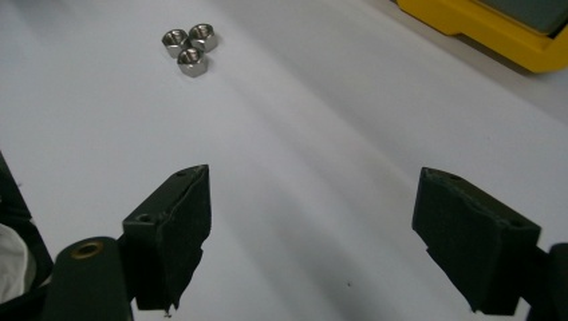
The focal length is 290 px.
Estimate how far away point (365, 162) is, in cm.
18.7
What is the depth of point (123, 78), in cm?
24.3
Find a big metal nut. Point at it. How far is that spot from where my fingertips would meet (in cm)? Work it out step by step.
Where the fingertips would meet: pixel (306, 177), depth ≈ 11.2 cm
Big metal nut: pixel (174, 40), depth ≈ 24.3 cm
Ahead = object depth - fingertip depth = 24.3 - 11.2 = 13.1 cm
Right of the fingertips ≈ -10.0 cm
Down from the fingertips ≈ -10.7 cm
Total distance = √(ahead² + right² + down²) = √(13.1² + (-10.0)² + (-10.7)²) = 19.6 cm
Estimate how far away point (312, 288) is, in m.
0.158
